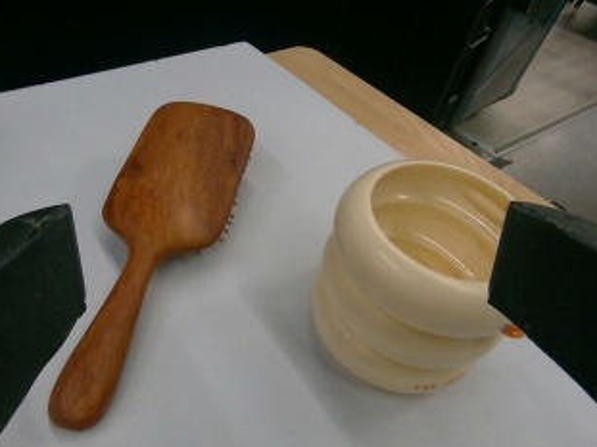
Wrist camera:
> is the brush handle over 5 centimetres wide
No
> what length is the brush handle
9.9 centimetres
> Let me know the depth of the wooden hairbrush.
27.3 centimetres
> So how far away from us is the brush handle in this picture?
20.9 centimetres
